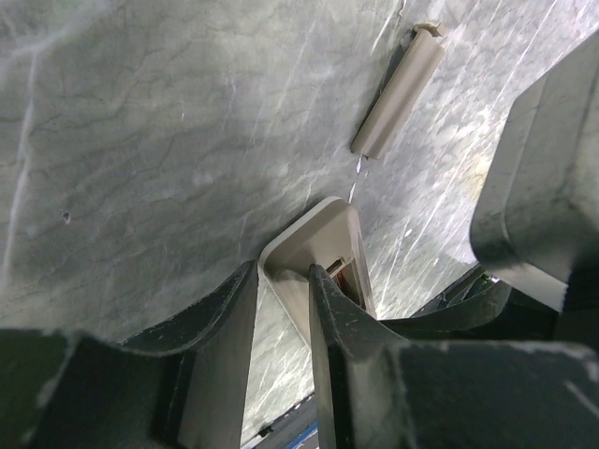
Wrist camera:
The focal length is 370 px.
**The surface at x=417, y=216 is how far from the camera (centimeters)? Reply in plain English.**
The distance between the lens and the surface at x=417, y=216 is 26.3 centimeters.

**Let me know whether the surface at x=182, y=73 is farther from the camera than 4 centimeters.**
Yes.

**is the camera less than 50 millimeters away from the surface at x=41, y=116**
No.

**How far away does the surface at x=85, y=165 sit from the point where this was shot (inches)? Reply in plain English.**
In camera coordinates, the surface at x=85, y=165 has a depth of 3.6 inches.

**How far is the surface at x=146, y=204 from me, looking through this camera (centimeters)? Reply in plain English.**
In camera coordinates, the surface at x=146, y=204 has a depth of 10.8 centimeters.

